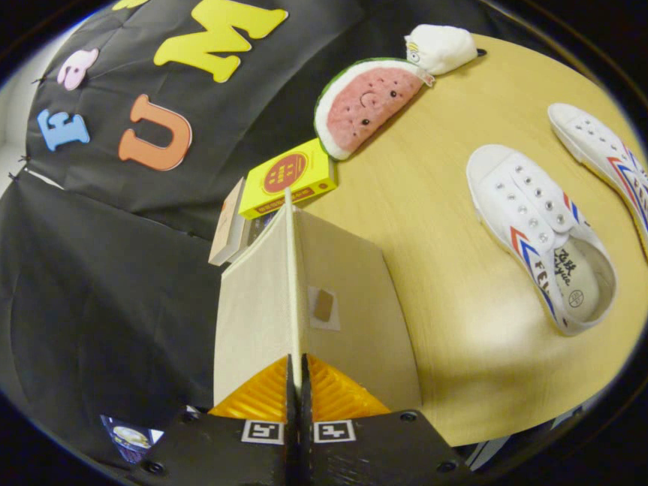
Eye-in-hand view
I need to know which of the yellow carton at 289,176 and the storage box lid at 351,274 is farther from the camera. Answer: the yellow carton
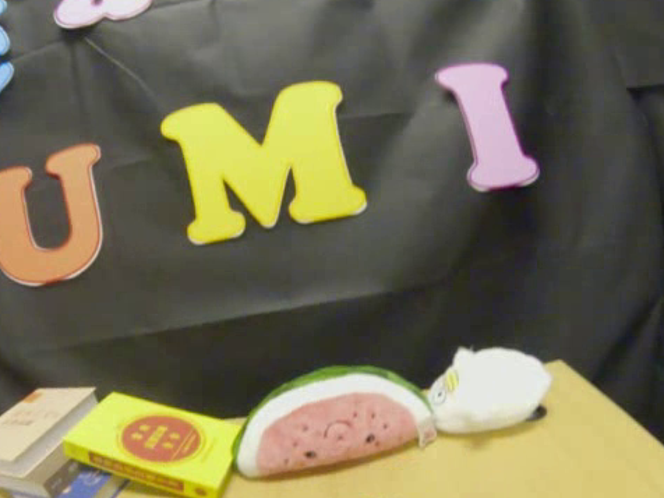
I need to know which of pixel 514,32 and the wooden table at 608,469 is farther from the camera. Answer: pixel 514,32
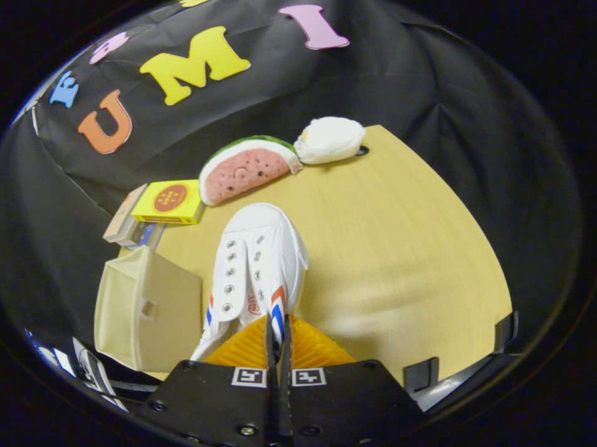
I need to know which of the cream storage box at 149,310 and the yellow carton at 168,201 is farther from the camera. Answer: the yellow carton
